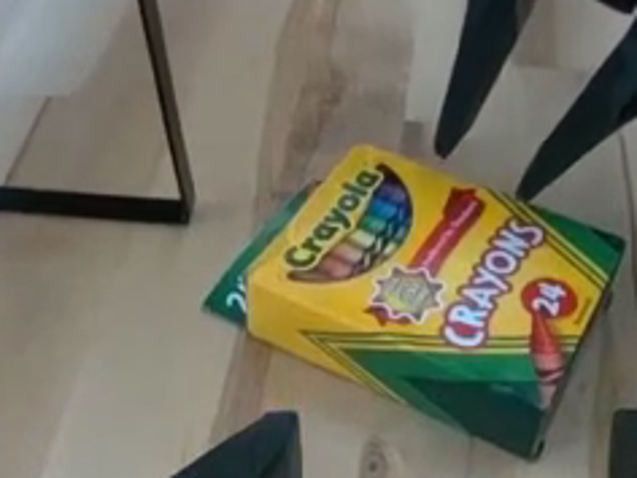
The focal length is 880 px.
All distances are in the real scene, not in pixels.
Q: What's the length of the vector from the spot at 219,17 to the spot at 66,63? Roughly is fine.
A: Roughly 71 millimeters.
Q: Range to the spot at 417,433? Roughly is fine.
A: Somewhere near 251 millimeters.
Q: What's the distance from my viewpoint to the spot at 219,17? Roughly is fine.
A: That's 405 millimeters.
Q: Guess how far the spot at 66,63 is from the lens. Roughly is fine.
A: I'd estimate 383 millimeters.
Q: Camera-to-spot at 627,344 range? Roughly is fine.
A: 271 millimeters from the camera.
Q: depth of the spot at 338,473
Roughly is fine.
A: 242 millimeters from the camera.
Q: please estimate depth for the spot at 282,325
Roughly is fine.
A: About 264 millimeters.
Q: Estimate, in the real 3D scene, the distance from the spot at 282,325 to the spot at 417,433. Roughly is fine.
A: About 52 millimeters apart.
